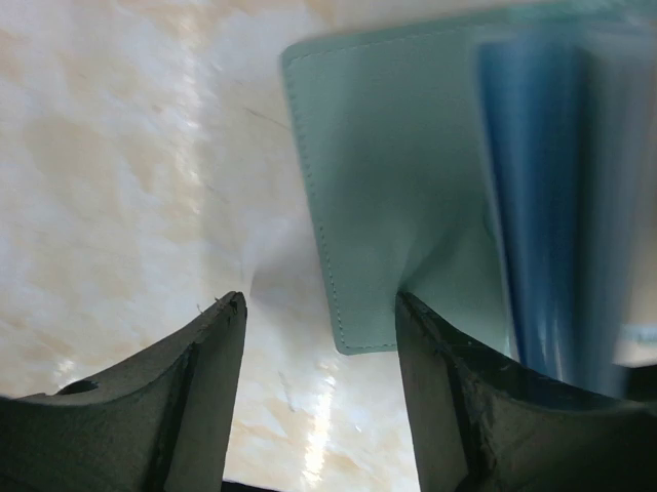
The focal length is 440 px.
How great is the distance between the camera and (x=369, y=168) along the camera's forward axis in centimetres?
13.5

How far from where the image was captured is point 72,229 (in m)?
0.16

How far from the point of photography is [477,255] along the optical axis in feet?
0.46

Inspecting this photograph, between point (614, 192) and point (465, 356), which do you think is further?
point (614, 192)

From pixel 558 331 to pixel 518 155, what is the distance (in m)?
0.06

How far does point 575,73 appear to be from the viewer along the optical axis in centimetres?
11.4

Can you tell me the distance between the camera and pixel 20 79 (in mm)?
136

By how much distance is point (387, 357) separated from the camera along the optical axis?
0.536ft

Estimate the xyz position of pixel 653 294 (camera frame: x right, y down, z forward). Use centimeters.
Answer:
(10.1, 1.5, 13.8)

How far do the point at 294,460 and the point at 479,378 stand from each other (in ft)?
0.45

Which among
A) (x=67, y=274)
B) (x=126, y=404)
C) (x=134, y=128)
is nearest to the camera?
(x=126, y=404)

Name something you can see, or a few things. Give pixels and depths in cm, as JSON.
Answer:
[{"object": "card holder", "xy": [370, 186], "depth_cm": 13.7}]

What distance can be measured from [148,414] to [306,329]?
0.10 metres

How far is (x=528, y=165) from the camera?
0.408ft

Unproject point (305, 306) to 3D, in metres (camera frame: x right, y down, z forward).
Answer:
(-0.008, 0.022, 0.158)

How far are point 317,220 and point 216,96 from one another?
49 millimetres

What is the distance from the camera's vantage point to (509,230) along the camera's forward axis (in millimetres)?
133

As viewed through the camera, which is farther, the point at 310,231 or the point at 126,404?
the point at 310,231
